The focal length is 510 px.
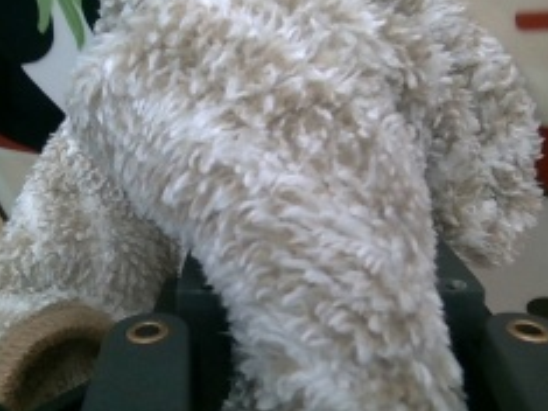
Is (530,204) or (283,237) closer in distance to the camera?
(283,237)

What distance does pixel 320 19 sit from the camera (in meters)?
0.086

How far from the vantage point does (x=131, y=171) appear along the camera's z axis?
0.083 m

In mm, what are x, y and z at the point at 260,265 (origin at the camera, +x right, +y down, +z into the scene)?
(-2, 9, 72)

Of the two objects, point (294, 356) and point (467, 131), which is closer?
point (294, 356)

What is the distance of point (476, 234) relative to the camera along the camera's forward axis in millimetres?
101

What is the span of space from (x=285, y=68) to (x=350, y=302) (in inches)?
1.49

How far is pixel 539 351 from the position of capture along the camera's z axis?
68mm

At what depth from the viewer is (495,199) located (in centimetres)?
10.0

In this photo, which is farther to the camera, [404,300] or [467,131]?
[467,131]

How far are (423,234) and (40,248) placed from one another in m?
0.077

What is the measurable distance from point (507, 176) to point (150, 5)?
0.237 feet

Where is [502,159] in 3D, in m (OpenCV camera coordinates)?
(0.043, -0.009, 0.097)

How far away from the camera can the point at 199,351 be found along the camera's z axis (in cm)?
7.9

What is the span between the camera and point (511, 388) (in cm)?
6.2

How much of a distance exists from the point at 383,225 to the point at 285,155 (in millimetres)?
18

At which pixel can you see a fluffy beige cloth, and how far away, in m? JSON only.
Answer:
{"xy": [285, 176], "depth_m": 0.075}

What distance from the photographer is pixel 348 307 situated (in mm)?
69
